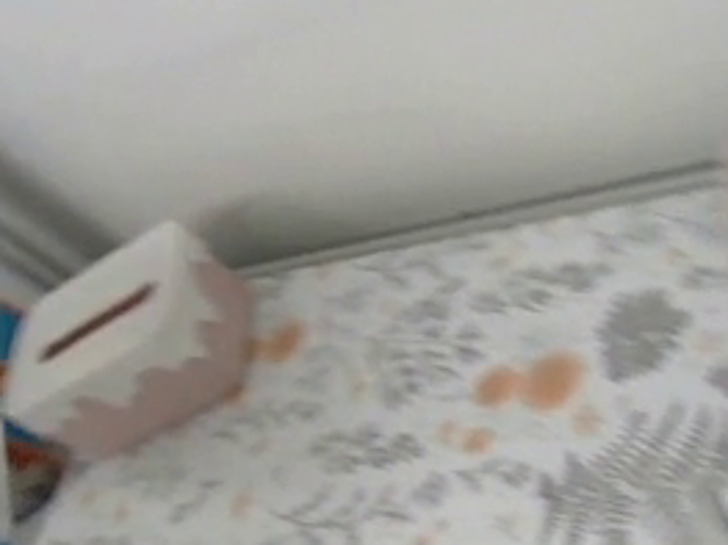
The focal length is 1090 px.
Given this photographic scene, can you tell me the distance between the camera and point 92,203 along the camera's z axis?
104.7cm

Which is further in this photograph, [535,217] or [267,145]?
[267,145]

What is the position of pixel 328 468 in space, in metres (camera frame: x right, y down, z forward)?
(-0.024, 0.132, 0.725)

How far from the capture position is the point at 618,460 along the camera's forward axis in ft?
1.885

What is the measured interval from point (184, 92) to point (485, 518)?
0.413 metres

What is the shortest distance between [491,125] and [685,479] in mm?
307

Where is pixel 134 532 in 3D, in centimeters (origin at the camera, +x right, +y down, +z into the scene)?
(-17.5, 19.9, 82.5)

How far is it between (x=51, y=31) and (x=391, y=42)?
26.9 centimetres

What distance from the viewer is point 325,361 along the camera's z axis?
2.605ft

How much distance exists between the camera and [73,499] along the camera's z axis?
2.982 ft

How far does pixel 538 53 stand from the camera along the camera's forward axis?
690 mm

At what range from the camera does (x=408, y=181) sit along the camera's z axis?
2.766ft

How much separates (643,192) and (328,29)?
0.229 m

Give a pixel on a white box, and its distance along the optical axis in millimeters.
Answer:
(117, 333), 834 millimeters

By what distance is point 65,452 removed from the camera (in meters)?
1.030

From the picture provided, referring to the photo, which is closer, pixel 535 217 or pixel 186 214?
pixel 535 217

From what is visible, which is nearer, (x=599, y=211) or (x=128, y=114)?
(x=599, y=211)

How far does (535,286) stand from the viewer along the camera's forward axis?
2.288 feet
